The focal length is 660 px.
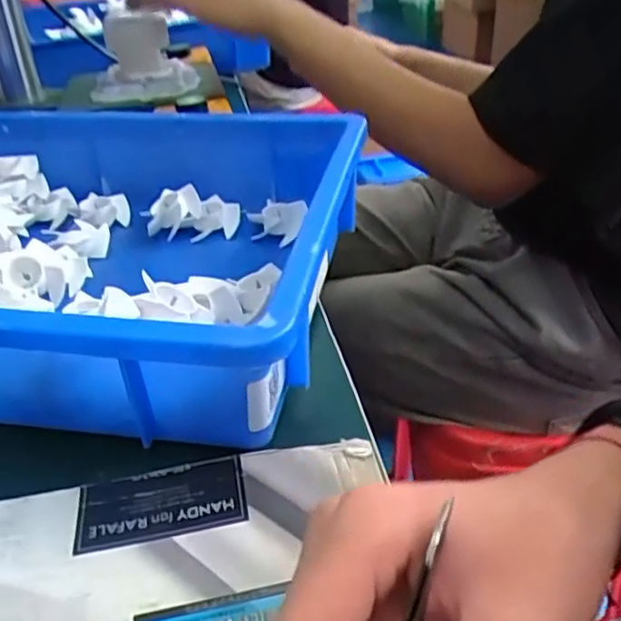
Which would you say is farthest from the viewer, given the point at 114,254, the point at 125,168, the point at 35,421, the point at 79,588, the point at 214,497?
the point at 125,168

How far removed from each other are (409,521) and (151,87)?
568 millimetres

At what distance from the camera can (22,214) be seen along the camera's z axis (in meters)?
0.504

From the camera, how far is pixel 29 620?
251 mm

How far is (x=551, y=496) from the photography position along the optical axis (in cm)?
20.6

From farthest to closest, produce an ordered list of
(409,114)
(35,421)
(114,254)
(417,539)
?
(409,114) > (114,254) > (35,421) > (417,539)

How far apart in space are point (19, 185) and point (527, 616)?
48.6 centimetres

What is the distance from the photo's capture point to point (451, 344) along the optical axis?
27.37 inches

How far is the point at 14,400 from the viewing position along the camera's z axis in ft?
1.055

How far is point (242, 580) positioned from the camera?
0.259m

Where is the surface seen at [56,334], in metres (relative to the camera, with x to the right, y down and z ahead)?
(-0.105, 0.010, 0.275)

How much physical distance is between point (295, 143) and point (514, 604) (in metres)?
0.390

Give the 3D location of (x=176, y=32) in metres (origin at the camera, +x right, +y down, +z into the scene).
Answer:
(-0.167, -0.347, 0.828)

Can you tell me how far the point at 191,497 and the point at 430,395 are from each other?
0.476 meters

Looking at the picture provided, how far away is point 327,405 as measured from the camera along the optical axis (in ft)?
2.207

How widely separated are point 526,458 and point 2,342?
59.9 centimetres

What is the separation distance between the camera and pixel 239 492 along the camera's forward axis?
0.294m

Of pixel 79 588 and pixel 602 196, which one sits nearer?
pixel 79 588

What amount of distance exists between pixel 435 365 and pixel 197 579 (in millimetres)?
489

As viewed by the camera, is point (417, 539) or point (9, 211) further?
point (9, 211)

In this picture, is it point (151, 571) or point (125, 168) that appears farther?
point (125, 168)

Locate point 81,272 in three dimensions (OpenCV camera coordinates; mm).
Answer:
(-155, -25, 449)

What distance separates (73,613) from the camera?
0.252 metres
